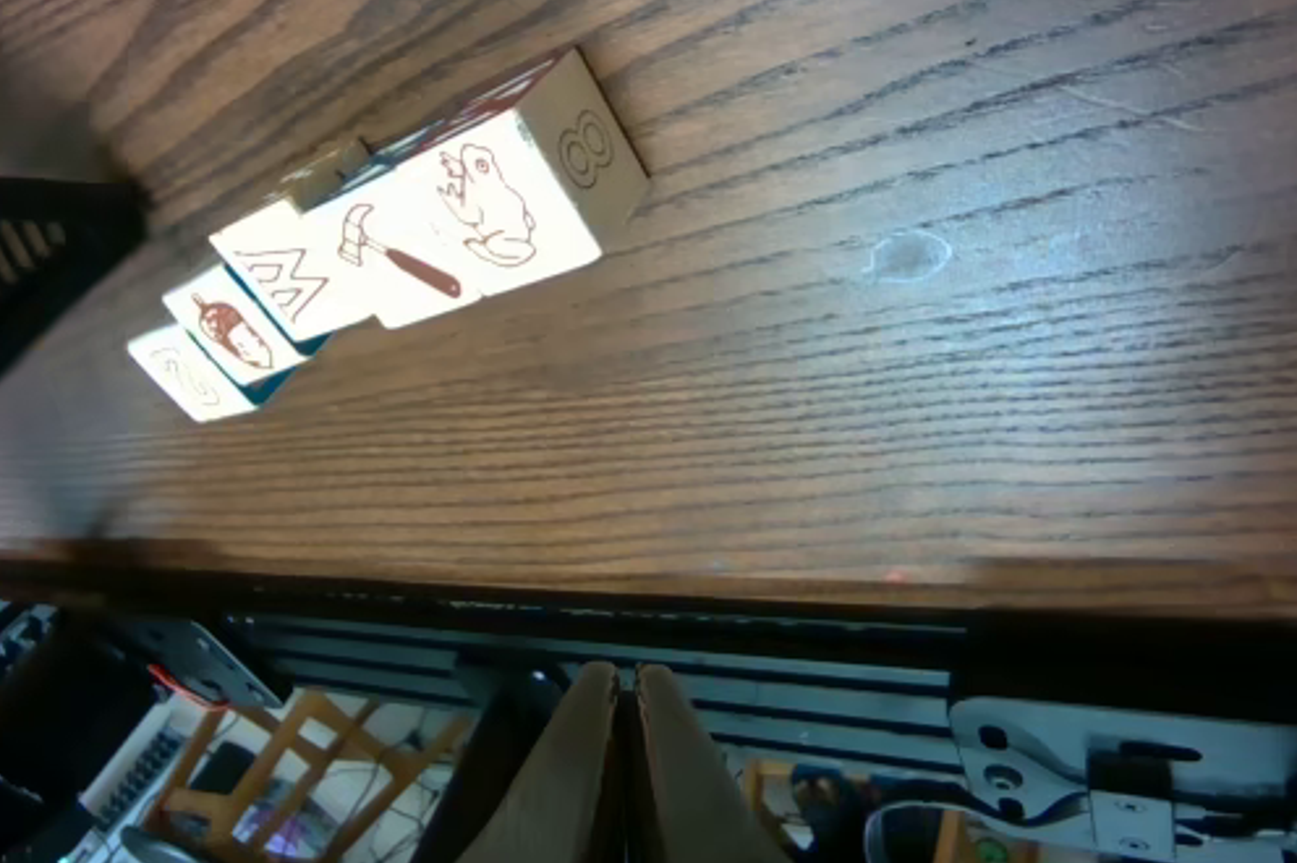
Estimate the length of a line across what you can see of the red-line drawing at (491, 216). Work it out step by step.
Physical size ≈ 2.2 cm
Edge pixels: (460, 154), (515, 264)
Size in the image = √((515 − 460)² + (264 − 154)²) = 123 px
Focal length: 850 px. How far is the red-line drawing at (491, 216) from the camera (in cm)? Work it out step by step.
Depth = focal length × physical size ÷ size in the image = 850 × 2.2 ÷ 123 = 15.2 cm
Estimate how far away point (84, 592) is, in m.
0.419
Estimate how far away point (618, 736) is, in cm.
8.0
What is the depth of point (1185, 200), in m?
0.139
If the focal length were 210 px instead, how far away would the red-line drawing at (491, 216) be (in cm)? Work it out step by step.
Depth = focal length × physical size ÷ size in the image = 210 × 2.2 ÷ 123 = 3.8 cm
